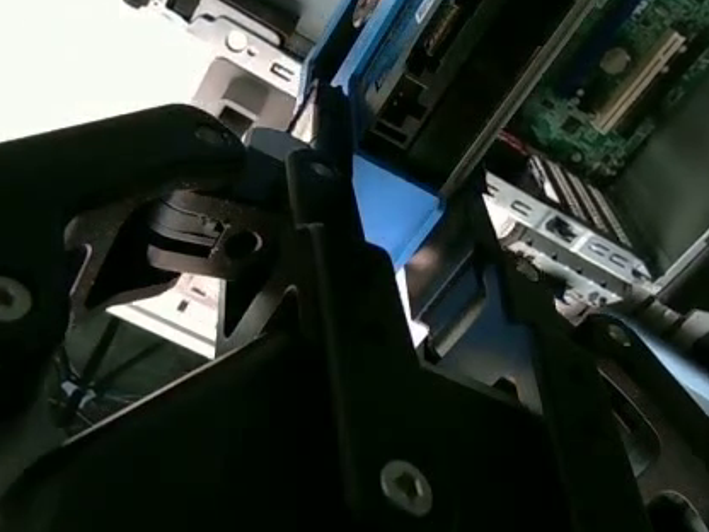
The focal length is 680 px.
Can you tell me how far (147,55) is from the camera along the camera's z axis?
498 millimetres

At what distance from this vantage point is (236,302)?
0.110m

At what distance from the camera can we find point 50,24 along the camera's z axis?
0.486 metres

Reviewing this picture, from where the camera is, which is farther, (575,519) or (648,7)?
(648,7)

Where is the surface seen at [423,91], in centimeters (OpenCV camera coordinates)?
(1.4, -3.6, 13.5)

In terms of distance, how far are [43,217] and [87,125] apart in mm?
22

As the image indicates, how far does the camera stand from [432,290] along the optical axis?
0.443ft

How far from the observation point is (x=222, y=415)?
71 mm

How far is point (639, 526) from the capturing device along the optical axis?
79 mm

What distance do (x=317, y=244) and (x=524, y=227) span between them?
34.9 cm

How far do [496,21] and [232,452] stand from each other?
0.097m

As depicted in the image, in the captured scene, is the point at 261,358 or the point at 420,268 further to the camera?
the point at 420,268

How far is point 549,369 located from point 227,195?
0.055 metres

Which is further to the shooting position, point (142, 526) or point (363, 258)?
point (363, 258)

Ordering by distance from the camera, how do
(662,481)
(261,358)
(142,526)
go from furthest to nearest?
(662,481)
(261,358)
(142,526)

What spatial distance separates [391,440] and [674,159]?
456 millimetres

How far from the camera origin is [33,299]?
6.9 centimetres

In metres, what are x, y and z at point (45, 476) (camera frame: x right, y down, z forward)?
(-0.027, 0.018, 0.059)

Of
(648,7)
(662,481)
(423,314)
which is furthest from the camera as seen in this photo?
(648,7)

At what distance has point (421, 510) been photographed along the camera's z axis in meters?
0.067

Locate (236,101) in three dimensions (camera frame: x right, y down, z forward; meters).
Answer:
(-0.085, -0.118, 0.474)

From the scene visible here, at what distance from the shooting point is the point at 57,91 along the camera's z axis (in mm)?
516

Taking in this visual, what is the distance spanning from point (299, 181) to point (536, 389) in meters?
0.048
